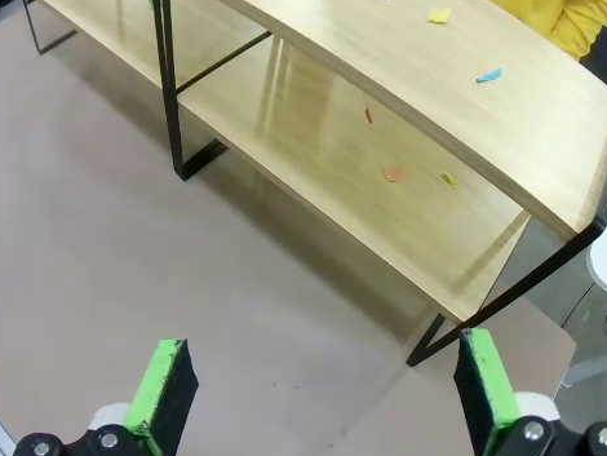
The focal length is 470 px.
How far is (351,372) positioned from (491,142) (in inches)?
13.78

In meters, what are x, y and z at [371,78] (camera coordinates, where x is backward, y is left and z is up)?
(-0.300, -0.045, 0.100)

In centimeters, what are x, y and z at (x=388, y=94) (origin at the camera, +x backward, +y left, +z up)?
(-30.0, -5.6, 8.9)

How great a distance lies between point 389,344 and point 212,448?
24.9cm

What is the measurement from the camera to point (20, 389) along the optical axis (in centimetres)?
46.9

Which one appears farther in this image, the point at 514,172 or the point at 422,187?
the point at 422,187

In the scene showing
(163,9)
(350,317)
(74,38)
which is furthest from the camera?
(74,38)

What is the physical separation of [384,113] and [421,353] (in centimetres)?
29.4

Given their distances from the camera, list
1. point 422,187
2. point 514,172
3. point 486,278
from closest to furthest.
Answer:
1. point 514,172
2. point 486,278
3. point 422,187

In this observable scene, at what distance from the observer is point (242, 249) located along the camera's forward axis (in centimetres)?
60.1

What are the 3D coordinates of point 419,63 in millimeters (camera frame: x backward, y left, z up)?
(-316, -83, 118)

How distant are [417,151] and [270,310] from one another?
259 mm

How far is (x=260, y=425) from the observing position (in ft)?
1.64

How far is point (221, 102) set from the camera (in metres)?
0.51

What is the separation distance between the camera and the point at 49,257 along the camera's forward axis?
0.55 meters

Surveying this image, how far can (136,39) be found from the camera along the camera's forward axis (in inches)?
21.42

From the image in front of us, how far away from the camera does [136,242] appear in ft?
1.92

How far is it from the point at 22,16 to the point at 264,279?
753 mm

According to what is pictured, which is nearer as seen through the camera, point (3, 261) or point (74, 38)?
point (3, 261)

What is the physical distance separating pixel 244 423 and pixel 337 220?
0.834 ft

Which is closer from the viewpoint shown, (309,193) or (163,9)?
(163,9)

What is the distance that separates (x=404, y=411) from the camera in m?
0.53

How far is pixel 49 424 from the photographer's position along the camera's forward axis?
45.8 cm
